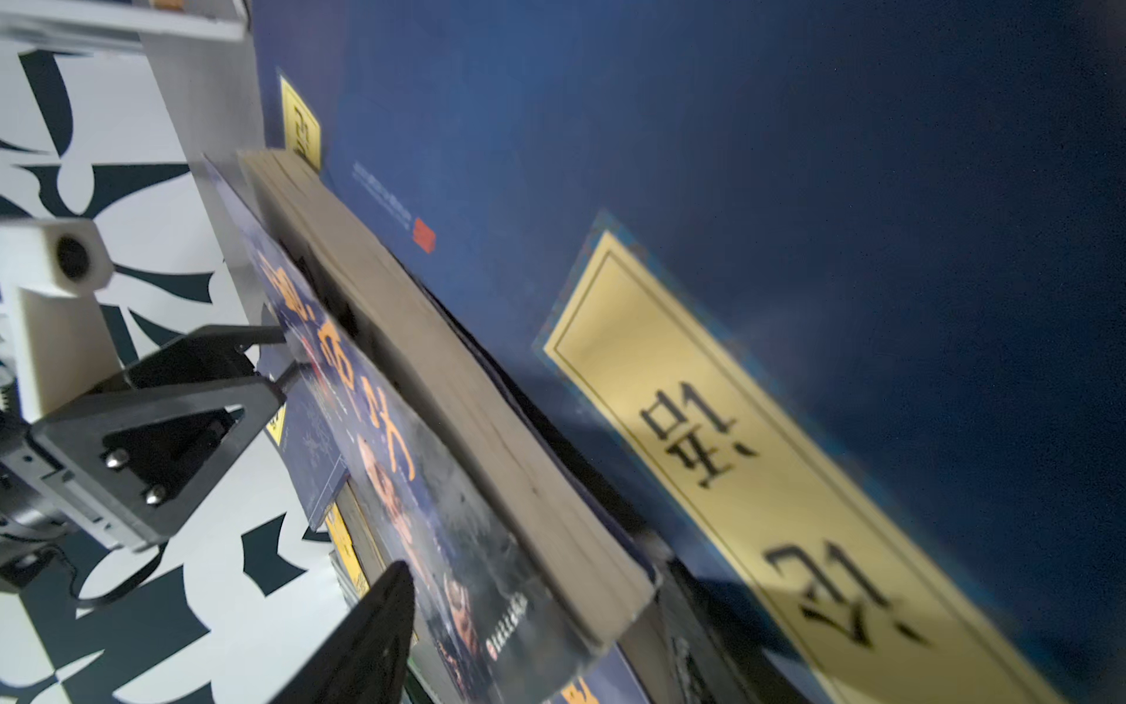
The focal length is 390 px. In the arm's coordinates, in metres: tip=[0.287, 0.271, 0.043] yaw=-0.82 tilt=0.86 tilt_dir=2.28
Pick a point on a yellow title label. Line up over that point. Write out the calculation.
Yellow title label: pixel (616, 331)
Where the gripper would land: (533, 581)
Offset right in the image ~ 0.007 m
Offset up in the image ~ 0.059 m
Image right, in the arm's axes = (cos(yaw), sin(yaw)) = (cos(-0.82), sin(-0.82)) = (0.682, -0.731)
Image up, in the arm's axes = (-sin(yaw), cos(yaw)) = (0.731, 0.682)
Move = offset right * image right + offset up * image up = 0.007 * (0.682, -0.731) + 0.059 * (0.731, 0.682) = (0.048, 0.035) m
New position = tip + move = (0.287, 0.271) + (0.048, 0.035) = (0.335, 0.306) m
Distance to move = sqrt(0.048**2 + 0.035**2) = 0.059 m
Lined up already (within 0.02 m)? 0.059 >= 0.02, so no
